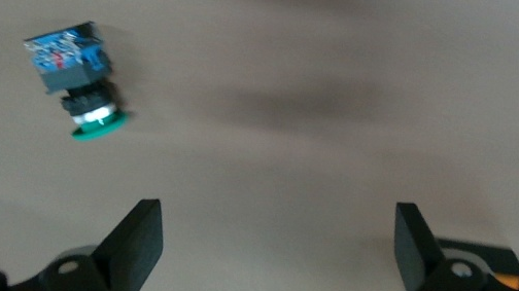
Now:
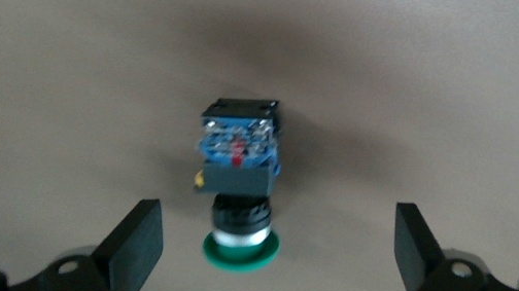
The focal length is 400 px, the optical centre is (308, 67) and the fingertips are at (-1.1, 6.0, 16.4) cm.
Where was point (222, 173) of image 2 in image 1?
[56, 76]
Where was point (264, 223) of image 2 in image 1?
[101, 104]
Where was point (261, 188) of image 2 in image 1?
[86, 79]
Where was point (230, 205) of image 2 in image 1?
[72, 96]
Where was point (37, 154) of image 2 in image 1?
out of view
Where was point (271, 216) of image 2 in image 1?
[112, 98]
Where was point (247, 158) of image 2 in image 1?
[65, 61]
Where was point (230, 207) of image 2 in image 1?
[72, 97]
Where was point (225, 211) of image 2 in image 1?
[68, 101]
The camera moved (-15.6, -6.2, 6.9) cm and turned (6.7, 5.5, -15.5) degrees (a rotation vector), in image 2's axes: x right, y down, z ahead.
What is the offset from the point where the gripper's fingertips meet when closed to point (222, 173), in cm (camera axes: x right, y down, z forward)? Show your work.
Match in image 1: (56, 76)
Lens distortion: small
With the camera's turn undone = (56, 76) rotated by (-6.7, -5.5, 15.5) degrees = (0, 47)
Disparity in x = 0 - 222 = -222 px
Pixels from centre = 0 - 308 = -308 px
Depth = (focal length * move right - pixels from centre * move ahead) / disparity = (400 * (-15.6) - (-308) * 6.9) / (-222) = (-6240 - (-2125.2)) / (-222) = -4114.8 / (-222) = 18.5 cm
Right of the camera = (x - centre x) * depth / focal length = (222 - 308) * 18.5 / 400 = -4.0 cm
Down from the camera = (y - centre y) * depth / focal length = (173 - 67) * 18.5 / 400 = 4.9 cm
From the fingertips = (right, down, depth) - fingertips = (-4.0, 4.9, 18.5) - (-1.1, 6.0, 16.4) = (-2.9, -1.1, 2.1) cm
Between the fingers? no
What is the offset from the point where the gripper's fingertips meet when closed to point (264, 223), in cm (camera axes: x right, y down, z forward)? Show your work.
Match in image 1: (101, 104)
Lens distortion: small
With the camera's turn undone = (101, 104) rotated by (-6.7, -5.5, 15.5) degrees = (39, 88)
Disparity in x = 39 - 264 = -225 px
Pixels from centre = 39 - 308 = -269 px
Depth = (focal length * move right - pixels from centre * move ahead) / disparity = (400 * (-15.6) - (-269) * 6.9) / (-225) = (-6240 - (-1856.1)) / (-225) = -4383.9 / (-225) = 19.5 cm
Right of the camera = (x - centre x) * depth / focal length = (264 - 308) * 19.5 / 400 = -2.1 cm
Down from the camera = (y - centre y) * depth / focal length = (223 - 67) * 19.5 / 400 = 7.6 cm
From the fingertips = (right, down, depth) - fingertips = (-2.1, 7.6, 19.5) - (-1.1, 6.0, 16.4) = (-1.0, 1.6, 3.1) cm
Between the fingers? no
